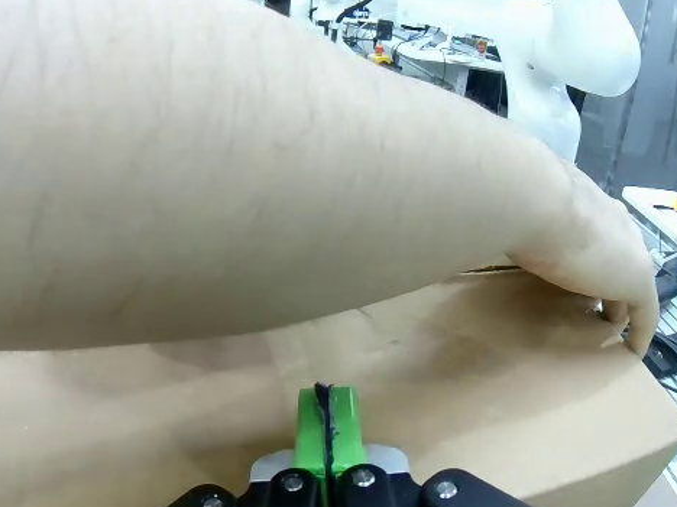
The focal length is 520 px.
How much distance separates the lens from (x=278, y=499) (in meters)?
0.098

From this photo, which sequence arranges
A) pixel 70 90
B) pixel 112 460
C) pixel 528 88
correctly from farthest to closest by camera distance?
1. pixel 528 88
2. pixel 112 460
3. pixel 70 90

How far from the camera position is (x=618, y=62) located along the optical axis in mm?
570

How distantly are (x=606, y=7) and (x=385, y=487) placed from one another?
672 mm

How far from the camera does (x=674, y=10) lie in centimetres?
223.0

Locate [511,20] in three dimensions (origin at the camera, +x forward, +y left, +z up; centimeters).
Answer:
(68.4, -25.6, 33.5)

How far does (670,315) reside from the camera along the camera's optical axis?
735 millimetres

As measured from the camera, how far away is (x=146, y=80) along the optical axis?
0.096 meters

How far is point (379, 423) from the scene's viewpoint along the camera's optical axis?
18.3 centimetres

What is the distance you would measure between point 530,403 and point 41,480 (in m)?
0.185

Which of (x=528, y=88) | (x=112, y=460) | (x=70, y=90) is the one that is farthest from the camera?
(x=528, y=88)

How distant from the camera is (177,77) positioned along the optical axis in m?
0.101

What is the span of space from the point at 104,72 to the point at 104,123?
0.010 meters

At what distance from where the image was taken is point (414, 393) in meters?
0.199

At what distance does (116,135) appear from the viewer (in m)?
0.093

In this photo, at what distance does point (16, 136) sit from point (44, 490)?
121 mm

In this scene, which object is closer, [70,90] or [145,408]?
[70,90]

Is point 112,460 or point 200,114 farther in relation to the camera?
point 112,460

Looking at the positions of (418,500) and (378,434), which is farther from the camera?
(378,434)

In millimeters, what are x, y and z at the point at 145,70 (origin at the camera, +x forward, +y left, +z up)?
(96, 38, 37)

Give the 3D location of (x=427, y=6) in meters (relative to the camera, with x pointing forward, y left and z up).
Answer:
(2.595, -0.502, 1.326)

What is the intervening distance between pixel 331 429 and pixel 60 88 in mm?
103

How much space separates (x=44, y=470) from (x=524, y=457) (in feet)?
0.570
